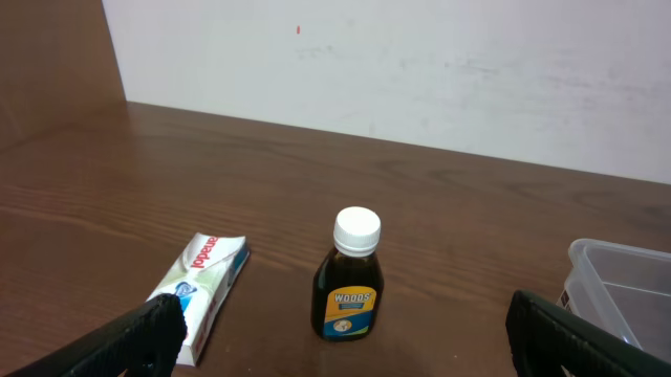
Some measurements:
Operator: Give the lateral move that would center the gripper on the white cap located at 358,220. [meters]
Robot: 0.013 meters right
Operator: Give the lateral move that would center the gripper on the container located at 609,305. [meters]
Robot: 0.155 meters right
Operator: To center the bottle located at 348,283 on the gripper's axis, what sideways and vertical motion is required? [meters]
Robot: 0.007 meters right, 0.087 meters down
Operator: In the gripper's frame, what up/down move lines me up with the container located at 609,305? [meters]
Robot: 0.071 meters down
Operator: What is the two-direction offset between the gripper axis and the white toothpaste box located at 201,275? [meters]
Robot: 0.110 meters left, 0.110 meters down
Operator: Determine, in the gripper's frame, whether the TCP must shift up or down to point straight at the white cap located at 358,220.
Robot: down
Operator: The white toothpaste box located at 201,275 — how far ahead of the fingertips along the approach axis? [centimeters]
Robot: about 14.3 centimeters
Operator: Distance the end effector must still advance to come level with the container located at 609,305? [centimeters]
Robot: about 7.3 centimeters
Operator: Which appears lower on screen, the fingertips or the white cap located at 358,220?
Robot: the fingertips
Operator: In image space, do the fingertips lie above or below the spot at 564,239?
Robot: below
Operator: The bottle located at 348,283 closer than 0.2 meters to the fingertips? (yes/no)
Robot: yes
